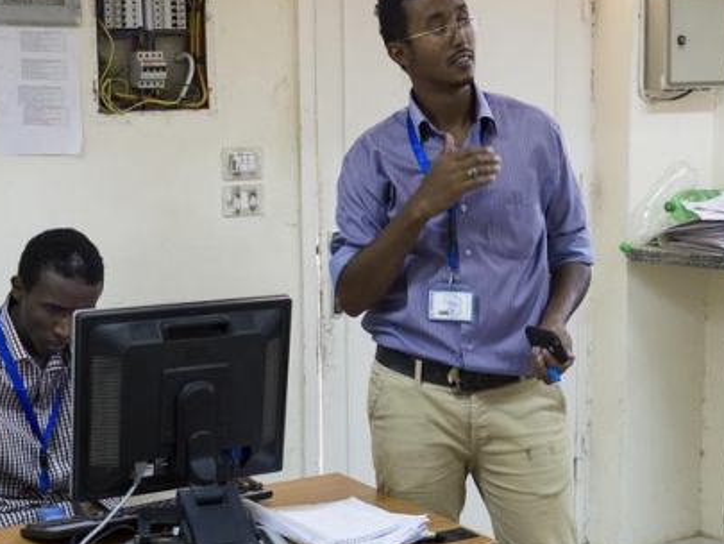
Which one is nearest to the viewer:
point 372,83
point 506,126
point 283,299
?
point 283,299

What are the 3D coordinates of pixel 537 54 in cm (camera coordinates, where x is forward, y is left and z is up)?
(430, -51, 63)

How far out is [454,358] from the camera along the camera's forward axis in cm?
286

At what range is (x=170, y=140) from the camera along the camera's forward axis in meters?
3.82

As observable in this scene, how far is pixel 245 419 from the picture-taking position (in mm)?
2496

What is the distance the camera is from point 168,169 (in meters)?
3.82

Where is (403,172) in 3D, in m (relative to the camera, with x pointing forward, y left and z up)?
(2.93, -0.08, 0.19)

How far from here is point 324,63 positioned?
4.01 m

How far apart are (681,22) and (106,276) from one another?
1780 mm

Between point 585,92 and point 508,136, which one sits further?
point 585,92

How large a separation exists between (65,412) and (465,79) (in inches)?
40.0

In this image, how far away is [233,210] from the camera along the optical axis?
12.8 feet

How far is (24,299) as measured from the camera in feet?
9.64

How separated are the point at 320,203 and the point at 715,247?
1.11 m

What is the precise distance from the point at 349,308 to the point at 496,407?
34 centimetres

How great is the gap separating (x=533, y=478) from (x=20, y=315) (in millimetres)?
1044

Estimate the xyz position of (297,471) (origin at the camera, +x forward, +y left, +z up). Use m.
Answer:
(4.09, 0.18, -0.55)

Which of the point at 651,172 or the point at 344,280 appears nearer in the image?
the point at 344,280

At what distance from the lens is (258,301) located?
2.49m

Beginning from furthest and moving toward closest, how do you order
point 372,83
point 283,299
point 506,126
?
1. point 372,83
2. point 506,126
3. point 283,299

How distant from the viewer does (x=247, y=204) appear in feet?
12.9

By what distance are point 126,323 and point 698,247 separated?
2.25 meters

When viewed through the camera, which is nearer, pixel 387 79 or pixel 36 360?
pixel 36 360
